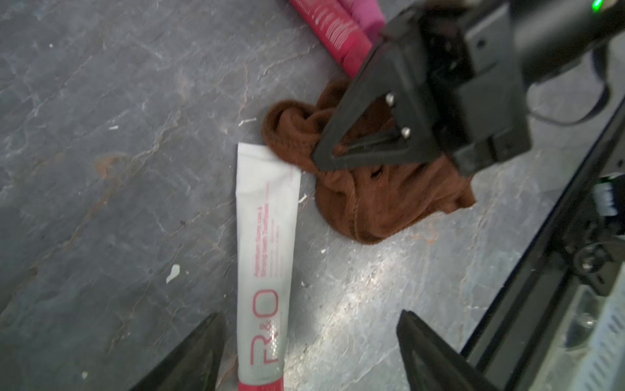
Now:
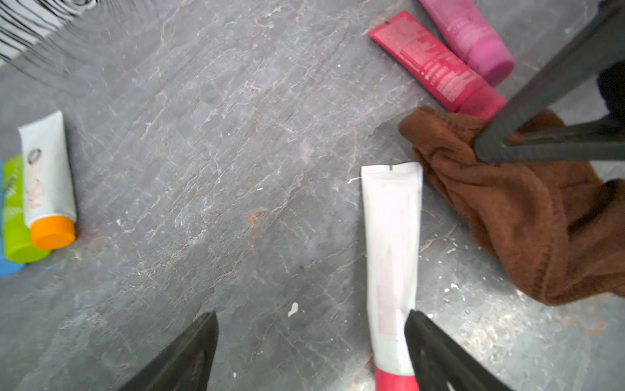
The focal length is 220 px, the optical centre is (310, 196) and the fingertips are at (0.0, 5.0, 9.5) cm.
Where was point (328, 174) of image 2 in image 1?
[214, 114]
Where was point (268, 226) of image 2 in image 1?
[130, 177]
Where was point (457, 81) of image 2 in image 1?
[342, 29]
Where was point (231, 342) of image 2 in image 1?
[75, 336]
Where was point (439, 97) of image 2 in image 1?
[328, 44]
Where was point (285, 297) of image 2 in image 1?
[161, 261]
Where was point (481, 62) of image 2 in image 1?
[361, 17]
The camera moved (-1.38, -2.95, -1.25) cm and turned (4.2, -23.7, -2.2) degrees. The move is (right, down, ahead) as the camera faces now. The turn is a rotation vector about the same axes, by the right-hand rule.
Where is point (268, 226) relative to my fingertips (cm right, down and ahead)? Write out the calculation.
Match in image 1: (130, 177)
Lens distortion: small
With the camera's turn undone = (130, 177) rotated by (-4.2, 23.7, 2.2) degrees = (249, 192)
Disparity in y = 192 − 226 = -34 px
Pixels from centre = 192 − 196 = -4 px
Depth = (focal length × move down − pixels from centre × move ahead) ÷ disparity = (220 × (-2.95) − (-4) × (-1.25)) ÷ (-34) = (-649 − 5) ÷ (-34) = -654 ÷ (-34) = 19.2 cm
Right of the camera = (x − centre x) × depth ÷ focal length = (268 − 310) × 19.2 ÷ 220 = -3.7 cm
Down from the camera = (y − centre y) × depth ÷ focal length = (226 − 196) × 19.2 ÷ 220 = 2.6 cm
Offset = (right, down, depth) − fingertips = (-3.7, 2.6, 19.2) − (0.0, 5.0, 9.5) = (-3.7, -2.4, 9.7) cm
Is that point where the fingertips would close? no
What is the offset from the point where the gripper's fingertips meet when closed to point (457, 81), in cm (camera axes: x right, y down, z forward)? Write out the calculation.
Match in image 1: (342, 29)
Lens distortion: small
With the camera's turn undone = (342, 29) rotated by (-4.2, 23.7, 2.2) degrees = (450, 32)
Disparity in y = 32 − 81 = -49 px
Pixels from centre = 32 − 196 = -164 px
Depth = (focal length × move down − pixels from centre × move ahead) ÷ disparity = (220 × (-2.95) − (-164) × (-1.25)) ÷ (-49) = (-649 − 205) ÷ (-49) = -854 ÷ (-49) = 17.4 cm
Right of the camera ≈ 11.7 cm
Down from the camera ≈ -8.6 cm
Offset = (right, down, depth) − fingertips = (11.7, -8.6, 17.4) − (0.0, 5.0, 9.5) = (11.7, -13.6, 7.9) cm
Is that point where the fingertips would close? no
